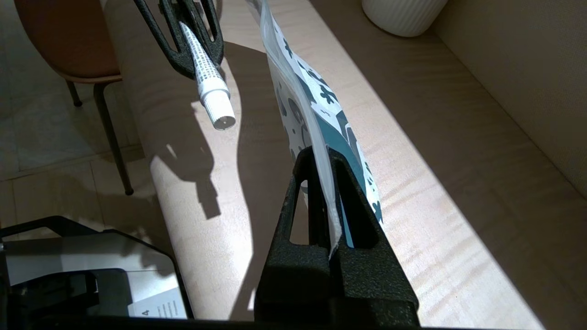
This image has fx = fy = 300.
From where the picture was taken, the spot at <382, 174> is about 24.8 cm away.
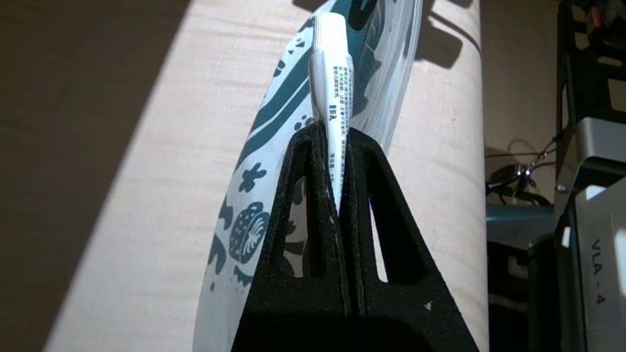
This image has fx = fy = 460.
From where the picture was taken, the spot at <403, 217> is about 9.9 cm away.
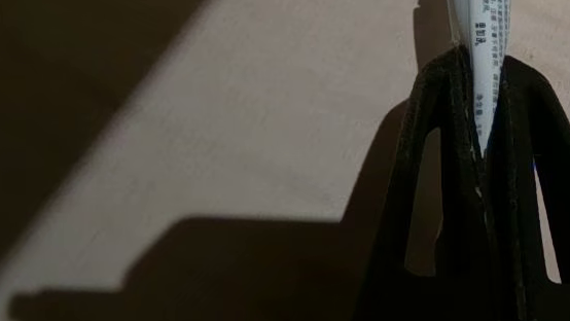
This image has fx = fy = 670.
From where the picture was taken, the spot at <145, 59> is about 14.0 cm away.
